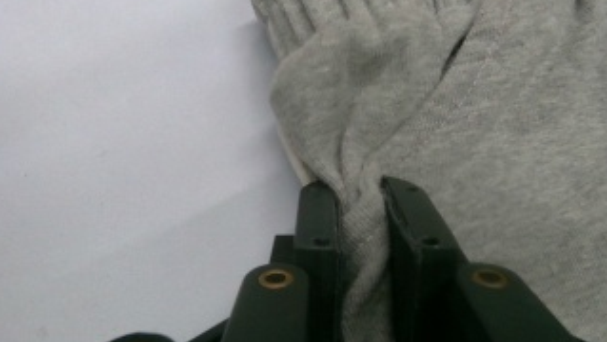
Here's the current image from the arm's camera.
**Question:** How much further away from here is the surface at (379, 48) than the surface at (461, 280)?
Options: 14.1 cm | 7.6 cm | 4.1 cm | 26.1 cm
**Answer:** 4.1 cm

**Question:** Say the depth of the surface at (465, 63).
Options: 3.9 cm | 11.1 cm | 6.5 cm | 18.8 cm
**Answer:** 11.1 cm

**Question:** Work out which of the surface at (341, 63) and the surface at (448, 289) is closer to the camera.
Options: the surface at (448, 289) | the surface at (341, 63)
**Answer:** the surface at (448, 289)

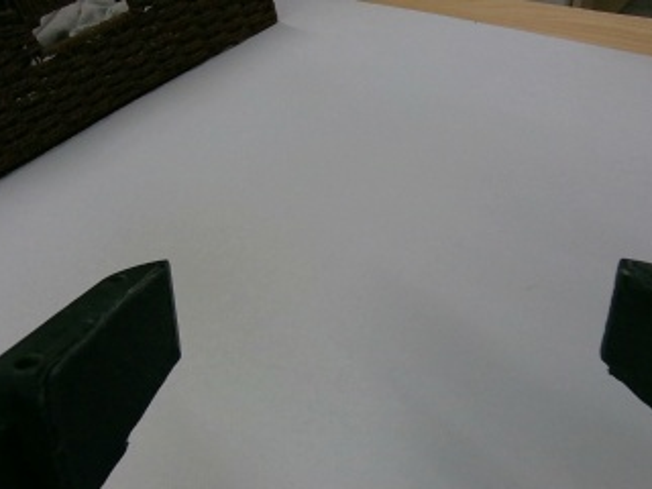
**Question:** How much further away from here is the surface at (96, 155) than the surface at (247, 184)?
Options: 14.4 cm | 7.6 cm
**Answer:** 7.6 cm

**Question:** Say the depth of the surface at (329, 49).
Options: 42.5 cm | 74.7 cm
**Answer:** 42.5 cm

**Question:** Work out which of the surface at (41, 186) and the surface at (602, 333) is closer to the camera.
Options: the surface at (41, 186) | the surface at (602, 333)
**Answer:** the surface at (602, 333)

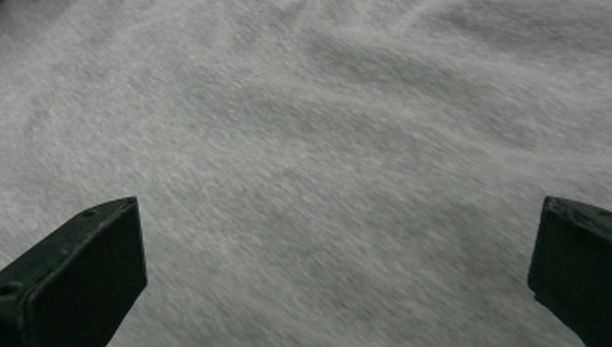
**Question:** Say the depth of the surface at (298, 139).
Options: 24.9 cm | 17.3 cm
**Answer:** 17.3 cm

**Question:** Work out which of the surface at (421, 101) and the surface at (119, 234) is closer to the camera.
Options: the surface at (119, 234) | the surface at (421, 101)
**Answer:** the surface at (119, 234)

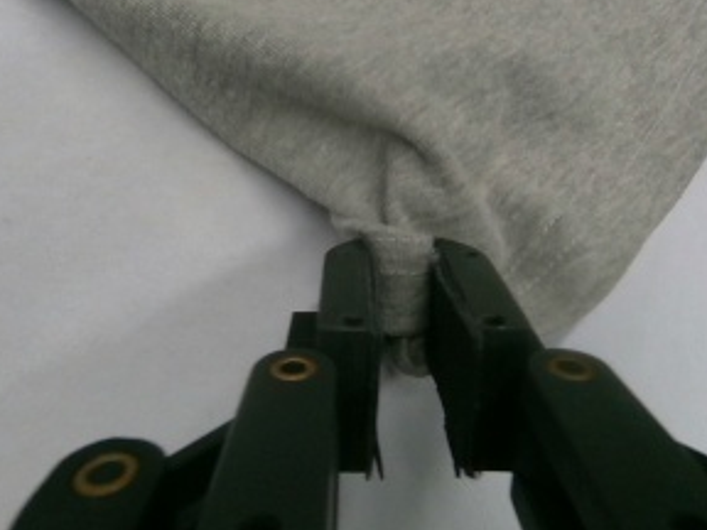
**Question:** Say the depth of the surface at (6, 209).
Options: 6.5 cm | 2.5 cm | 10.4 cm | 4.0 cm
**Answer:** 10.4 cm

